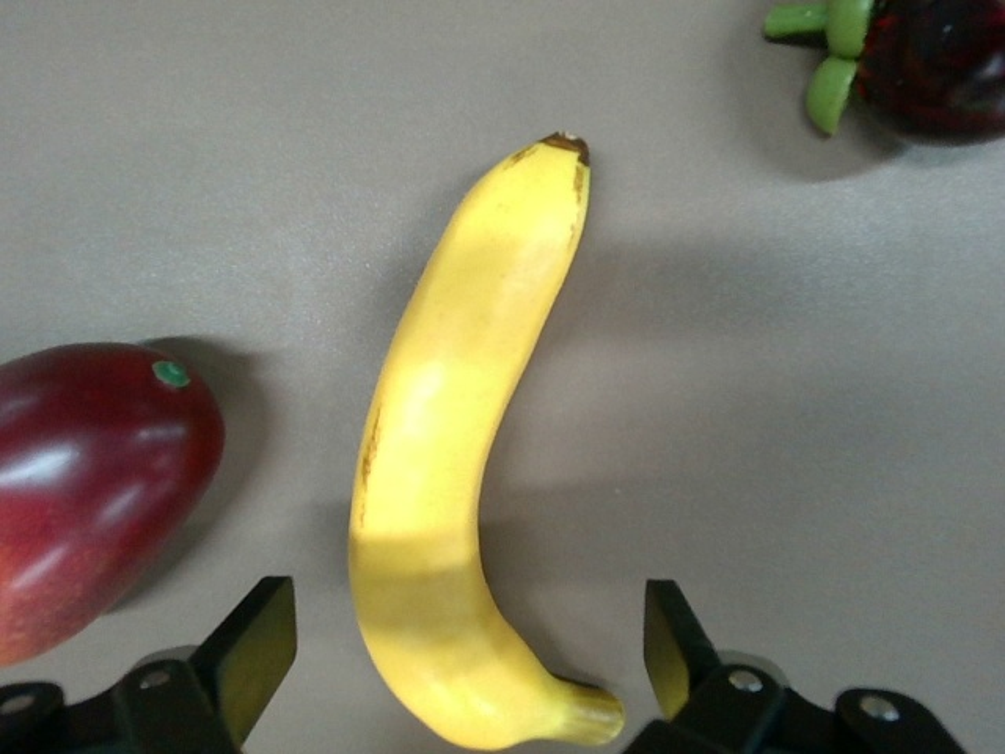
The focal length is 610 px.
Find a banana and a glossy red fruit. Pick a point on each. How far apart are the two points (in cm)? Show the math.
Banana: pixel (456, 456), depth ≈ 16.4 cm
Glossy red fruit: pixel (87, 487), depth ≈ 14.8 cm
Gap in the image plane ≈ 8.9 cm
Depth gap = 16.4 − 14.8 = 1.6 cm
Distance = √(gap in the image plane² + depth gap²) = √(8.9² + 1.6²) = 9.0 cm
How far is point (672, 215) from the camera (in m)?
0.190
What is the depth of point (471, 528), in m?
0.175
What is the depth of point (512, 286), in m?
0.159
